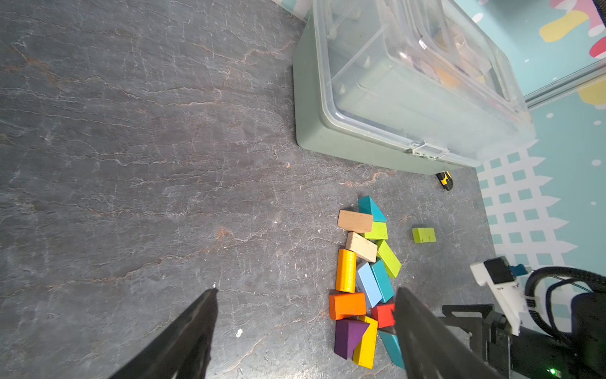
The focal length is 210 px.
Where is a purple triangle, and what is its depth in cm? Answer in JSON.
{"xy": [350, 329], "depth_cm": 29.5}
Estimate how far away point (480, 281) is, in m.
0.330
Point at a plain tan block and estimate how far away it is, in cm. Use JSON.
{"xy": [354, 221], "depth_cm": 36.4}
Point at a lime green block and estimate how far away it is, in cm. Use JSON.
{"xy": [377, 233], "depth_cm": 39.3}
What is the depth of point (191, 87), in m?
0.303
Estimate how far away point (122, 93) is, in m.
0.257
